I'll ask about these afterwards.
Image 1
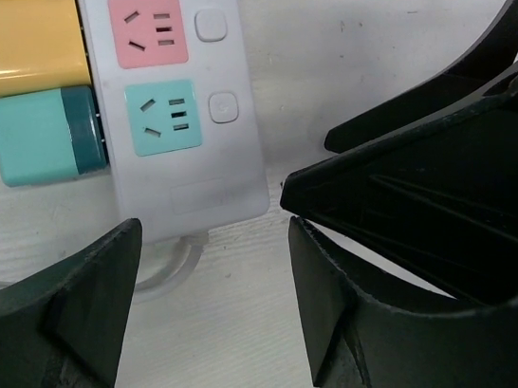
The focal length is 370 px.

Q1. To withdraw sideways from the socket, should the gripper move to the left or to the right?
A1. right

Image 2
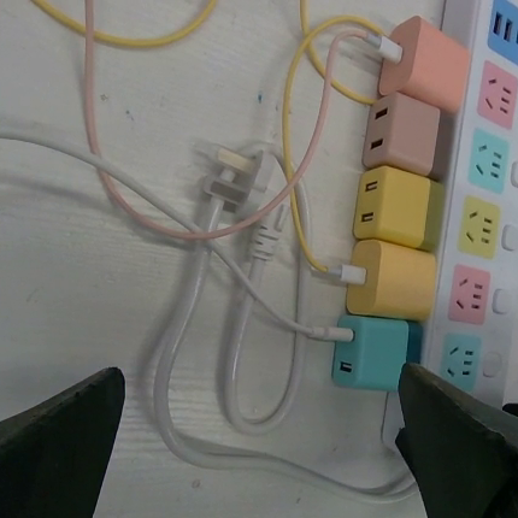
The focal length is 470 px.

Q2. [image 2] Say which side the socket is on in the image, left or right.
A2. right

